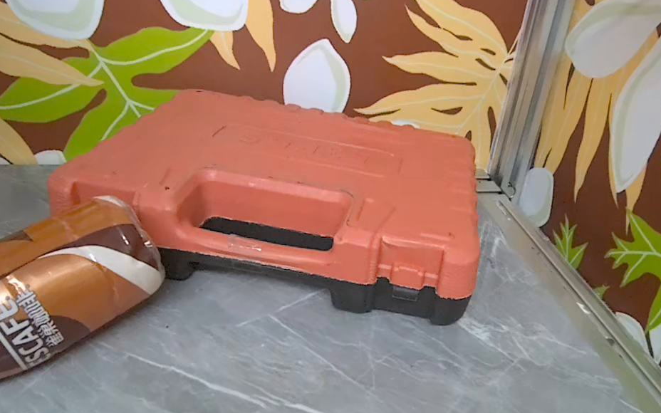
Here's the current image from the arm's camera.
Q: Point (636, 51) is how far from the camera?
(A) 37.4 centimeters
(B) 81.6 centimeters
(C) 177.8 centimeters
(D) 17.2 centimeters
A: A
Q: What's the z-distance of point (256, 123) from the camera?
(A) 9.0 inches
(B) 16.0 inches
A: B
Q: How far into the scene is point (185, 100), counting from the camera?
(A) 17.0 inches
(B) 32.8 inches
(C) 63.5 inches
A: A
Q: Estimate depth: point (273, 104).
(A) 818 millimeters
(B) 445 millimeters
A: B
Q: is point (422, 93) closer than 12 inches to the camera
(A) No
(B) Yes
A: A
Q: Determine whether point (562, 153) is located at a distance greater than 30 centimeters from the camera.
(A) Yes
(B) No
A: A
